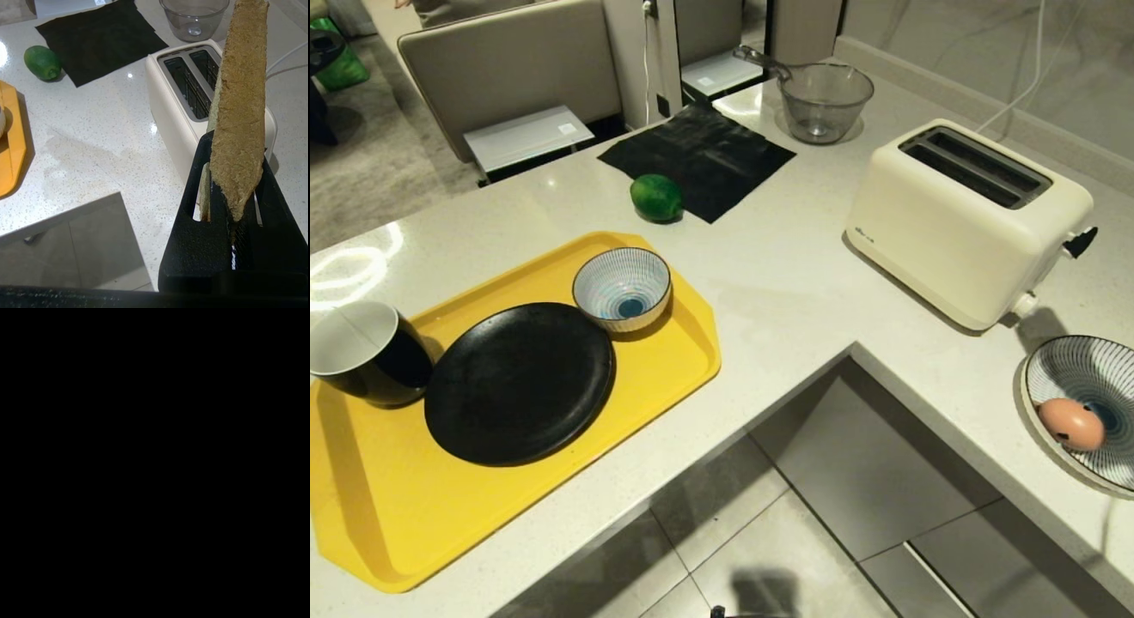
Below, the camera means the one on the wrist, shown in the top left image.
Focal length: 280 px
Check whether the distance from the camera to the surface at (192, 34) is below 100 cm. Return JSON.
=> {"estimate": true}
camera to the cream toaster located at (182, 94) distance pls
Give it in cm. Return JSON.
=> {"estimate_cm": 37.7}
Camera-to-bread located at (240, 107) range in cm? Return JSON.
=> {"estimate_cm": 9.0}
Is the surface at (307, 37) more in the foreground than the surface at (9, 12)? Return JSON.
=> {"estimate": true}
